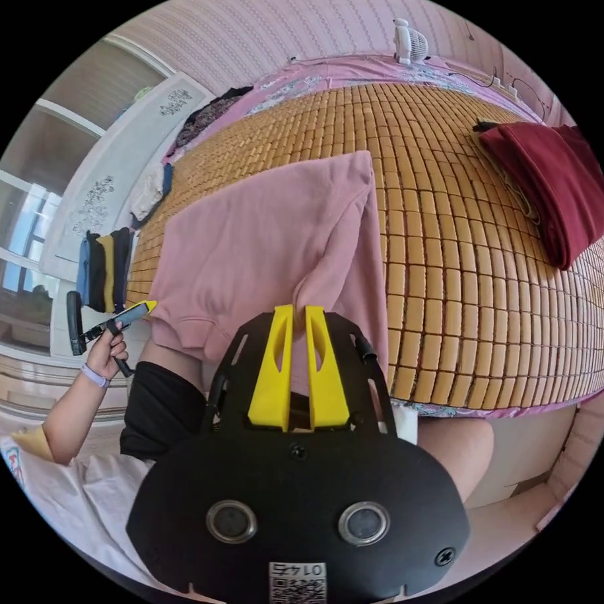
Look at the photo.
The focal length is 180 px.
Out of the spot at pixel x=135, y=290 and the spot at pixel x=453, y=236, the one further from the camera is the spot at pixel x=135, y=290.
The spot at pixel x=458, y=304 is at a depth of 19.0 cm.
Of the spot at pixel x=457, y=218 and the spot at pixel x=422, y=164, the one nearer the lens is the spot at pixel x=457, y=218.
Straight-line distance, the spot at pixel x=453, y=236 to the spot at pixel x=135, y=290: 96.8 cm.
